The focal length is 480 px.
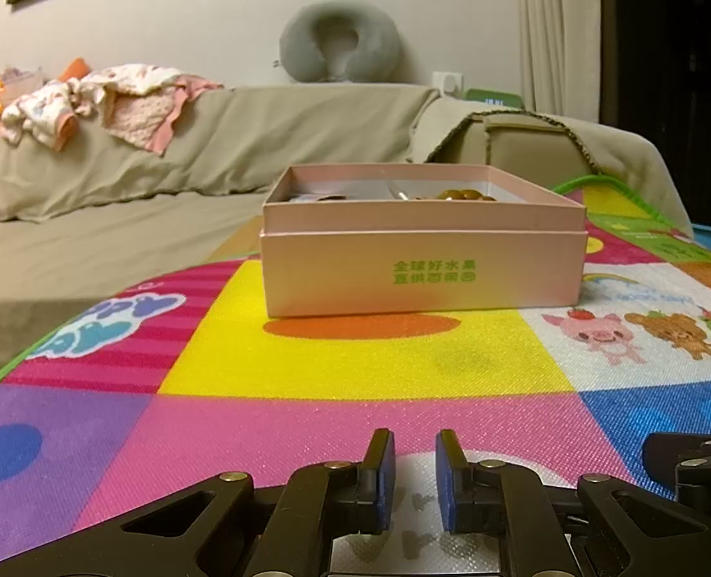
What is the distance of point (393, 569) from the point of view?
0.120 metres

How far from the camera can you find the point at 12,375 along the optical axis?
0.704 ft

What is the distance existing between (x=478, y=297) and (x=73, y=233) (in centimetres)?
84.6

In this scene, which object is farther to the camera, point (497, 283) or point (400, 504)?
point (497, 283)

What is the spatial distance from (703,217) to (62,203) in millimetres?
3242

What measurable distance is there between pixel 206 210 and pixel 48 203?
664mm

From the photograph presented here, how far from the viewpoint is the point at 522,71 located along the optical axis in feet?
3.659

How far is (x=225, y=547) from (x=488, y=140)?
0.575 m

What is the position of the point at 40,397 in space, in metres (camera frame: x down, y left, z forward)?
(0.049, 0.158, 0.196)

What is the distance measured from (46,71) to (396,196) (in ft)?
5.046

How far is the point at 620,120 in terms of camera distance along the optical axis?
855 mm

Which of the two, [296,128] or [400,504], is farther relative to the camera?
[296,128]

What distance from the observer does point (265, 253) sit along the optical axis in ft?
0.886

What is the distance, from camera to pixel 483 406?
0.646ft

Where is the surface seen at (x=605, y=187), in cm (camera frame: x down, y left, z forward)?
(-14.2, -32.7, 56.6)

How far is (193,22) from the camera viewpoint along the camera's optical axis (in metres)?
1.237

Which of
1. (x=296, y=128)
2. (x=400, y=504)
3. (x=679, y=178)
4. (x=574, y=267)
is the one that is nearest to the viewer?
(x=400, y=504)

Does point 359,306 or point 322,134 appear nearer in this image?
point 359,306

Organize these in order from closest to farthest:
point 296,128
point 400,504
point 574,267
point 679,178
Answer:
point 400,504, point 574,267, point 296,128, point 679,178

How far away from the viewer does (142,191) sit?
116.9 centimetres

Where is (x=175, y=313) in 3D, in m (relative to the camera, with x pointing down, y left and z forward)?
(0.014, 0.114, 0.288)

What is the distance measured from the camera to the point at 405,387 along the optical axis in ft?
0.700

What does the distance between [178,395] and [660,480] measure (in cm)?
20.5
